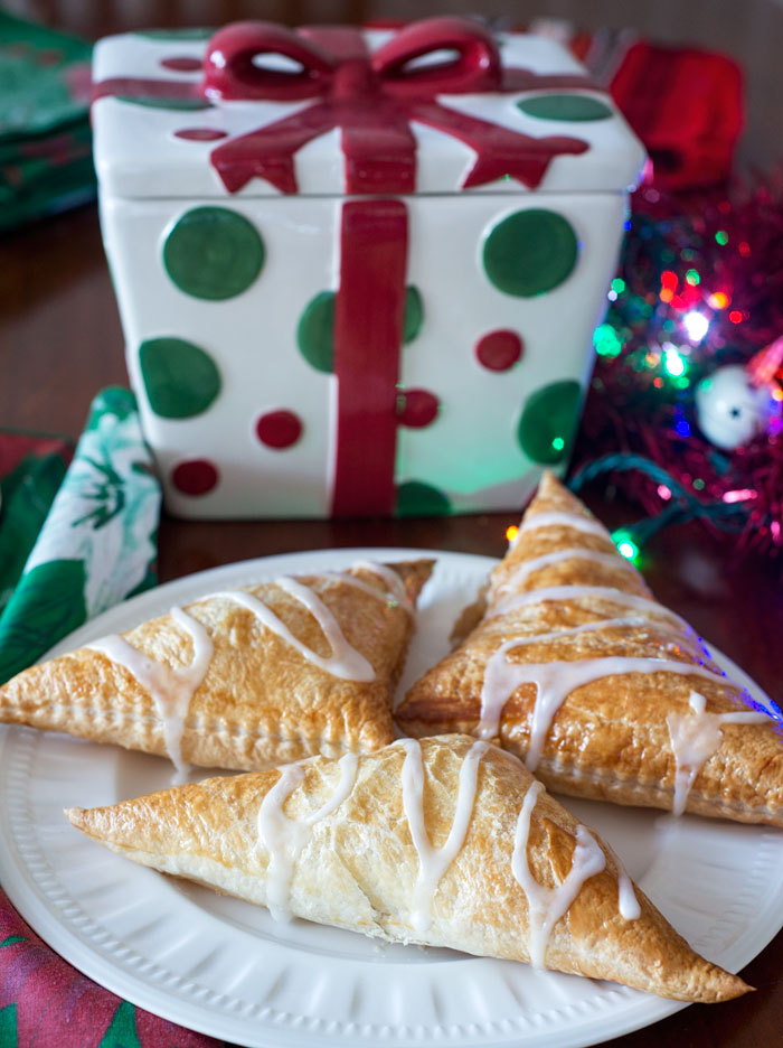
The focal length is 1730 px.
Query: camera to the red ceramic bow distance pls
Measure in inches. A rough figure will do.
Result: Around 23 in.
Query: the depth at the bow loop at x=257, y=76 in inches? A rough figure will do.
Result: Around 23 in.
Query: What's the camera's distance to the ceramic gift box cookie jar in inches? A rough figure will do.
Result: Around 22 in.
